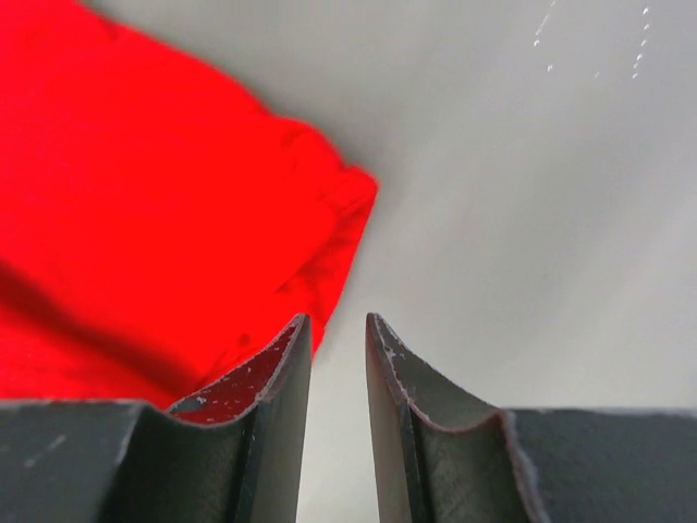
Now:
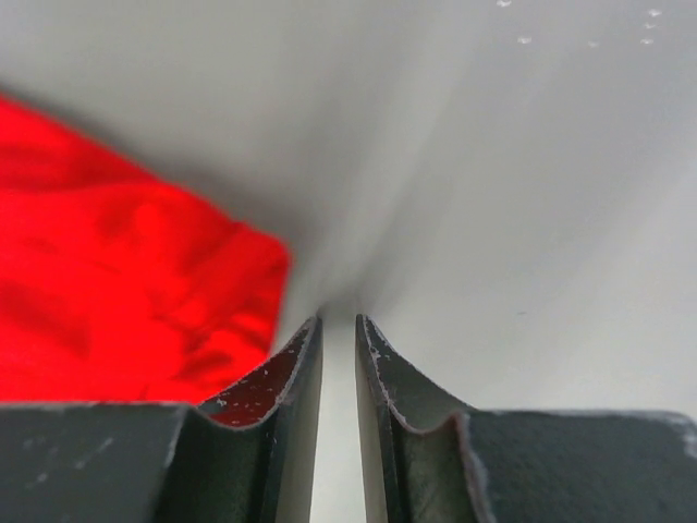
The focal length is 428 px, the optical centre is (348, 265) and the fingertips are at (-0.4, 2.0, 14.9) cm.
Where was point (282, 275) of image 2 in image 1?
[366, 215]
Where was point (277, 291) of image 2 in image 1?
[359, 233]
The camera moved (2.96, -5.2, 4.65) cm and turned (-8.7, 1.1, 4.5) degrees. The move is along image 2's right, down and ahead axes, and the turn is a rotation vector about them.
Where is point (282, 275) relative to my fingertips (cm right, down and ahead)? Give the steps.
In image 1: (366, 215)
Lens distortion: small
Without the rotation = (366, 215) rotated by (8.7, -1.1, -4.5) degrees = (351, 147)
Shift in y = 147 - 275 = -128 px
Pixels from centre = 147 - 265 = -118 px
Depth = (focal length * move down - pixels from centre * move ahead) / shift = (428 * (-5.2) - (-118) * 4.65) / (-128) = (-2225.6 - (-548.7)) / (-128) = -1676.9 / (-128) = 13.1 cm
Right of the camera = (x - centre x) * depth / focal length = (282 - 348) * 13.1 / 428 = -2.0 cm
Down from the camera = (y - centre y) * depth / focal length = (275 - 265) * 13.1 / 428 = 0.3 cm
Offset = (right, down, depth) - fingertips = (-2.0, 0.3, 13.1) - (-0.4, 2.0, 14.9) = (-1.6, -1.7, -1.8) cm
Between the fingers? no
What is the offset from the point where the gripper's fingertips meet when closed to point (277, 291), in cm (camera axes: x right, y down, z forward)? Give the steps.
In image 1: (359, 233)
Lens distortion: small
Without the rotation = (359, 233) rotated by (8.7, -1.1, -4.5) degrees = (346, 166)
Shift in y = 166 - 291 = -125 px
Pixels from centre = 166 - 265 = -99 px
Depth = (focal length * move down - pixels from centre * move ahead) / shift = (428 * (-5.2) - (-99) * 4.65) / (-125) = (-2225.6 - (-460.35)) / (-125) = -1765.25 / (-125) = 14.1 cm
Right of the camera = (x - centre x) * depth / focal length = (277 - 348) * 14.1 / 428 = -2.3 cm
Down from the camera = (y - centre y) * depth / focal length = (291 - 265) * 14.1 / 428 = 0.9 cm
Offset = (right, down, depth) - fingertips = (-2.3, 0.9, 14.1) - (-0.4, 2.0, 14.9) = (-1.9, -1.1, -0.8) cm
Between the fingers? maybe
